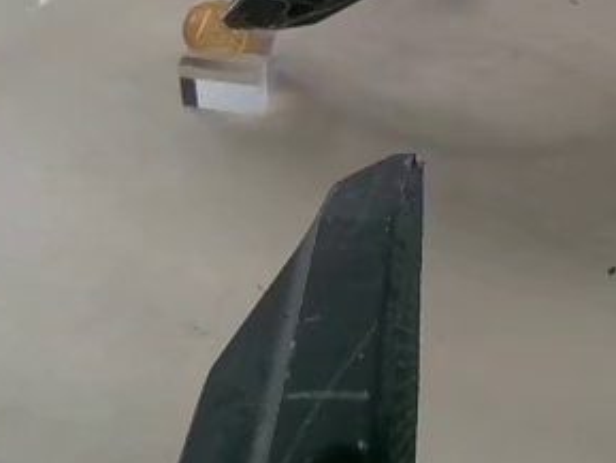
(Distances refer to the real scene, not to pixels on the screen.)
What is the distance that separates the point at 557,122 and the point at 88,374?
6.85 inches

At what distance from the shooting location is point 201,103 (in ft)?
0.99

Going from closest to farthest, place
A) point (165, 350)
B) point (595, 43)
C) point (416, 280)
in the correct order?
point (416, 280)
point (165, 350)
point (595, 43)

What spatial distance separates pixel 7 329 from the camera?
241 mm

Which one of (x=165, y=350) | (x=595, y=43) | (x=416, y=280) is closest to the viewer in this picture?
(x=416, y=280)

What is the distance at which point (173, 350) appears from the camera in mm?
236

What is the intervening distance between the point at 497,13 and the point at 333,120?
9.8 centimetres

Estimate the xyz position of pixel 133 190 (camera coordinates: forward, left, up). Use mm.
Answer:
(276, 53, 13)

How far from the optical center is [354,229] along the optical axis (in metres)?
0.08

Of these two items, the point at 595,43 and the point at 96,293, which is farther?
the point at 595,43

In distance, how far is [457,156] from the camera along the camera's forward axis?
28.4 cm

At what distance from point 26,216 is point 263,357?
0.713ft

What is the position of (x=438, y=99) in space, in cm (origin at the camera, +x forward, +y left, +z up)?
(30.5, -4.7, 4.8)

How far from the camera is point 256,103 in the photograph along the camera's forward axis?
30.0 centimetres

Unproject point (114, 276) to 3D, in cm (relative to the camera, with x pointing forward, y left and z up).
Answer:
(25.3, 5.3, -1.2)

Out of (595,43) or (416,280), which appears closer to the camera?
(416,280)

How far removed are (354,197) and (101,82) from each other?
9.82 inches

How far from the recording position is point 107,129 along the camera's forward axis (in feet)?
0.97

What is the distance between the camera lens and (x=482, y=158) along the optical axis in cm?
28.3

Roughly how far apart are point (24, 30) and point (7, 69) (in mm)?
24

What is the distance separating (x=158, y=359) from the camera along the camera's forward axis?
9.20 inches

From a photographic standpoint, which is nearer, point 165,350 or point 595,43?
point 165,350

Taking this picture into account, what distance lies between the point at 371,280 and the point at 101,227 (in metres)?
0.21
